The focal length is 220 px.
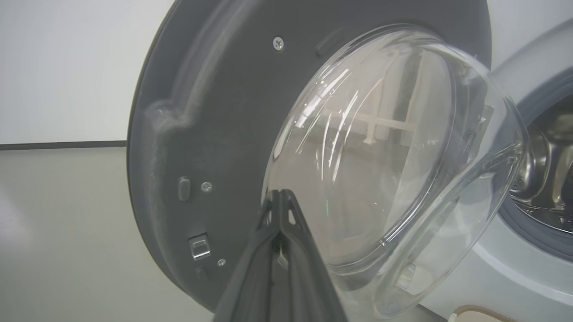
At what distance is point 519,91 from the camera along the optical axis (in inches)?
12.34

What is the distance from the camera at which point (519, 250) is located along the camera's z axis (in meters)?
0.387

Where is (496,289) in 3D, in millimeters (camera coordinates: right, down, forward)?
(424, 237, 427)

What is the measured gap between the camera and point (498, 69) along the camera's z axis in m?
0.318

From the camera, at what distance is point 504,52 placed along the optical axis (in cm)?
30.9

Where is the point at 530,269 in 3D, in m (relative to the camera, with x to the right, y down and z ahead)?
(0.448, 0.176, 0.381)

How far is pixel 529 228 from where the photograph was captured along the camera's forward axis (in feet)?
1.213

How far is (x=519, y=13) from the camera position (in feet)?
0.932

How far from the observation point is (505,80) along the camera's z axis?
0.319 metres

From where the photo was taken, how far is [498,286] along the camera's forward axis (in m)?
0.422

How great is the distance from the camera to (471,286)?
0.462 meters

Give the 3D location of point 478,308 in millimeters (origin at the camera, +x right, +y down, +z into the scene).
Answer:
(418, 297, 462)

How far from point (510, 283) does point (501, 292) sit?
30mm
